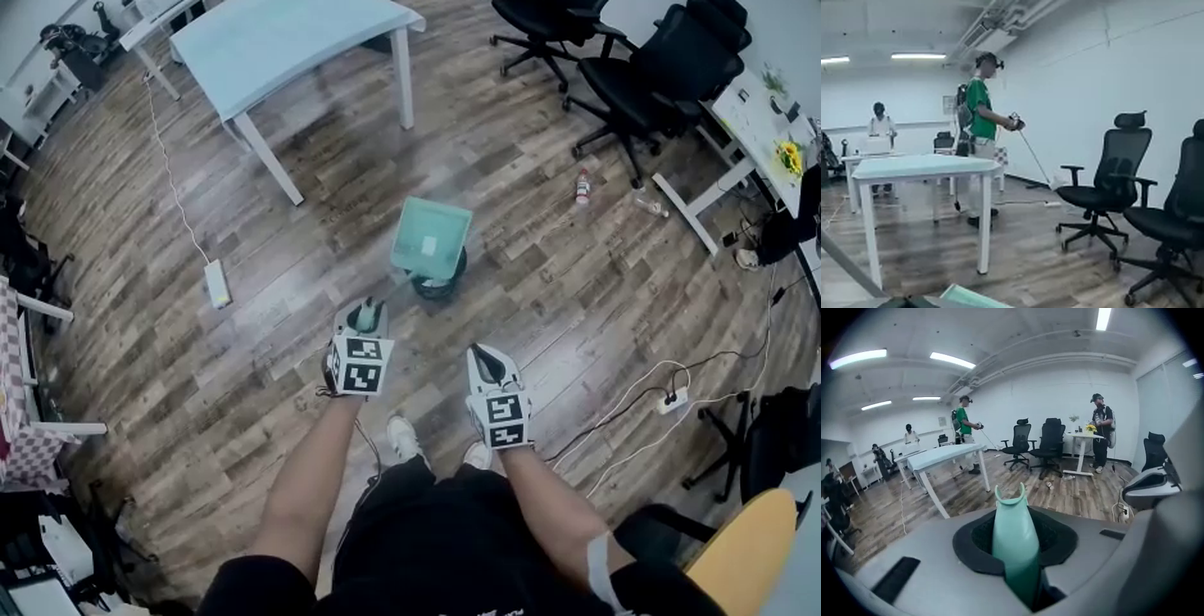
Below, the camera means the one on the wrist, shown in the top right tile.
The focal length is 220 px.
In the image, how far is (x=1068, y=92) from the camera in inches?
147.32

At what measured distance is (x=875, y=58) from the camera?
471.4 centimetres

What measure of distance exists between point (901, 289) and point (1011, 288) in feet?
2.244

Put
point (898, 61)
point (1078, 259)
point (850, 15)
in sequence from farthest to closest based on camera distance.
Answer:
point (898, 61)
point (850, 15)
point (1078, 259)

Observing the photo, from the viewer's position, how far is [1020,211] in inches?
110.50

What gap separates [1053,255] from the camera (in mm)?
1740

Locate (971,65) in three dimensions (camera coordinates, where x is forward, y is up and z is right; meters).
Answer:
(6.426, 2.604, -1.066)

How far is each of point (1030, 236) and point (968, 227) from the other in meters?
0.630

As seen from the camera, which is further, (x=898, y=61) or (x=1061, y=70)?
(x=898, y=61)

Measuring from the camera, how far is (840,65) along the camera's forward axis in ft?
14.075

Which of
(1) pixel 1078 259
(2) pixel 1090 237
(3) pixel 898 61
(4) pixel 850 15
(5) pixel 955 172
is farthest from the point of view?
(3) pixel 898 61

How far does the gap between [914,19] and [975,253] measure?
4.509 m

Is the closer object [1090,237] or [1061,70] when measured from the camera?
[1090,237]

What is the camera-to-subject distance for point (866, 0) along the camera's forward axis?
8.841 feet

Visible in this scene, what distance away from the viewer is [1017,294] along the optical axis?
119.5cm

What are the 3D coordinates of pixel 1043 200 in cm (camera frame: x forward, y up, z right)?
(341.7, -66.2, 47.8)

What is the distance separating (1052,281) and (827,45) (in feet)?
19.166

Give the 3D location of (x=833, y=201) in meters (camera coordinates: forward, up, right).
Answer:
(2.614, -0.709, -2.781)

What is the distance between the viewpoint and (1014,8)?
3.622 metres

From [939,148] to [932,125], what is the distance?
6.335 ft

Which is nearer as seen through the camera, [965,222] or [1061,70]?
[965,222]

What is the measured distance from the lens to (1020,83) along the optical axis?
15.411 feet

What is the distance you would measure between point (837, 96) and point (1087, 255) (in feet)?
19.747
